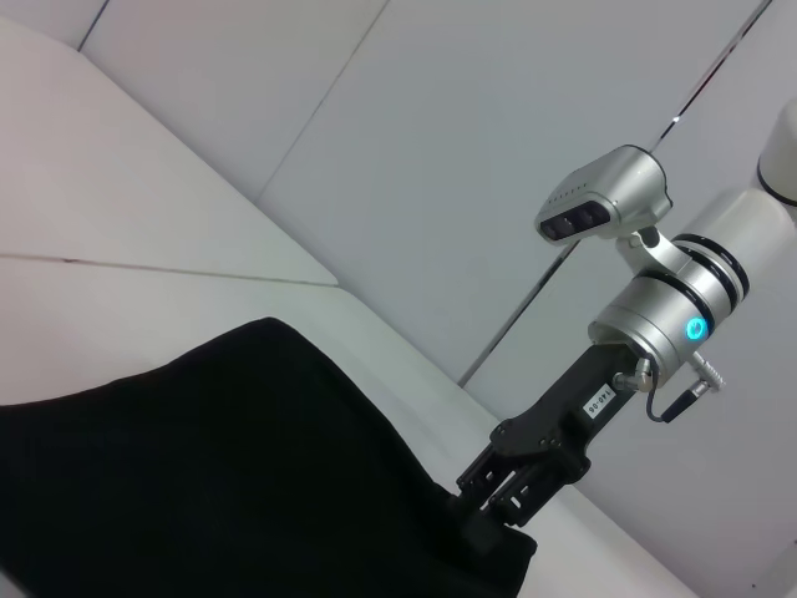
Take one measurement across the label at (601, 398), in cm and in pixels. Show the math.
Actual size ≈ 2.1 cm
Opposite edges: (588, 413), (610, 389)
Size in the image = √((610 − 588)² + (413 − 389)²) = 33 px
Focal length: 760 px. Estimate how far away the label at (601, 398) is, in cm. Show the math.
Depth = focal length × actual size ÷ size in the image = 760 × 2.1 ÷ 33 = 48.4 cm
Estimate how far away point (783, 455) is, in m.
0.813
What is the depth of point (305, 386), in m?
0.510
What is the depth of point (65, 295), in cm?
50.0
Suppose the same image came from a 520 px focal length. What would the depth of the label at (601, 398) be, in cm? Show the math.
Depth = focal length × actual size ÷ size in the image = 520 × 2.1 ÷ 33 = 33.1 cm
